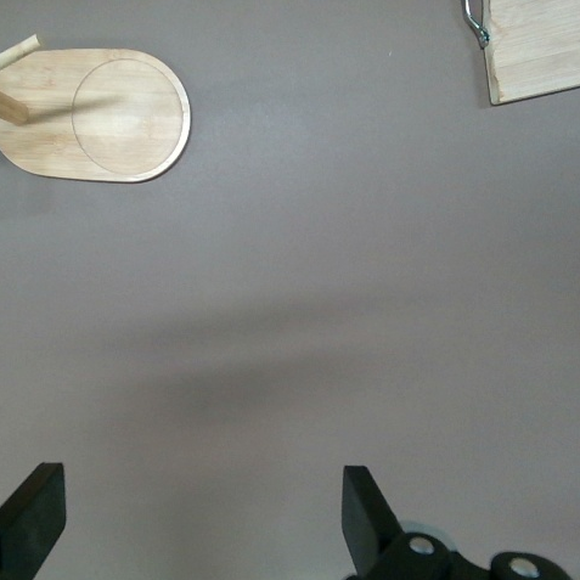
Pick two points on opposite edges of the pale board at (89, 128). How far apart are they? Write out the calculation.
Actual size ~ 13.3 cm
Edges: (89, 50), (89, 179)
Size in the image = 179 - 50 = 129 px
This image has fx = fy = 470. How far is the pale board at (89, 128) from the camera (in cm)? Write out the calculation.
Distance from the camera = focal length * actual size / size in the image = 470 * 13.3 / 129 = 48.5 cm
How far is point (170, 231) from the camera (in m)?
0.535
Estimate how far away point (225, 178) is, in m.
0.524
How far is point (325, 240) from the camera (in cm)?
53.7
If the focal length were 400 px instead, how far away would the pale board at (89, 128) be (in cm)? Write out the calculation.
Distance from the camera = focal length * actual size / size in the image = 400 * 13.3 / 129 = 41.2 cm
